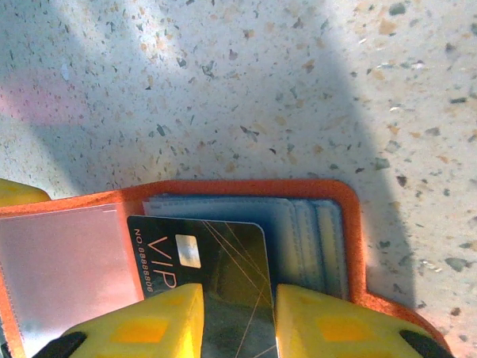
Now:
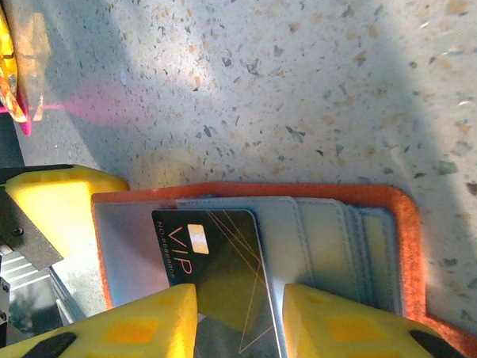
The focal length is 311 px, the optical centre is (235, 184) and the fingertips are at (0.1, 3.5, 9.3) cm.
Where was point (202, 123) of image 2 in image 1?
[155, 122]
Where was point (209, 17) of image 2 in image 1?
[163, 17]
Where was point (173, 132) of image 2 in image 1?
[123, 131]
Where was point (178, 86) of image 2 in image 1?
[129, 84]
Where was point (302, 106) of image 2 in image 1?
[256, 107]
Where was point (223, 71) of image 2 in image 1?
[178, 71]
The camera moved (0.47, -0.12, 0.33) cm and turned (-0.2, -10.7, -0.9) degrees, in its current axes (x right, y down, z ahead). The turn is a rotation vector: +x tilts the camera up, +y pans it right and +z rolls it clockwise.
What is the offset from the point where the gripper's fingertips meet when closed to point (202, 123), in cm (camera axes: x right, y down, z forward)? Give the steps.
In image 1: (155, 122)
Lens distortion: small
With the camera's turn undone = (155, 122) rotated by (0.2, 10.7, 0.9) degrees = (216, 122)
Disparity in x = 216 - 202 = 14 px
Pixels from centre = 216 - 235 = -19 px
Depth = (focal length * move right - pixels from centre * move ahead) / disparity = (311 * 0.47 - (-19) * 0.33) / 14 = (146.17 - (-6.27)) / 14 = 152.44 / 14 = 10.9 cm
Right of the camera = (x - centre x) * depth / focal length = (202 - 235) * 10.9 / 311 = -1.2 cm
Down from the camera = (y - centre y) * depth / focal length = (123 - 184) * 10.9 / 311 = -2.1 cm
From the fingertips = (right, down, depth) - fingertips = (-1.2, -2.1, 10.9) - (0.1, 3.5, 9.3) = (-1.3, -5.6, 1.6) cm
Between the fingers? no
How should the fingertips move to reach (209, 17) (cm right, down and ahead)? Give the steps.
In image 1: (163, 17)
Lens distortion: small
With the camera's turn undone = (163, 17) rotated by (0.2, 10.7, 0.9) degrees = (225, 19)
Disparity in x = 225 - 209 = 16 px
Pixels from centre = 225 - 235 = -10 px
Depth = (focal length * move right - pixels from centre * move ahead) / disparity = (311 * 0.47 - (-10) * 0.33) / 16 = (146.17 - (-3.3)) / 16 = 149.47 / 16 = 9.3 cm
Right of the camera = (x - centre x) * depth / focal length = (209 - 235) * 9.3 / 311 = -0.8 cm
Down from the camera = (y - centre y) * depth / focal length = (17 - 184) * 9.3 / 311 = -5.0 cm
From the fingertips = (right, down, depth) - fingertips = (-0.8, -5.0, 9.3) - (0.1, 3.5, 9.3) = (-0.9, -8.5, 0.0) cm
Between the fingers? no
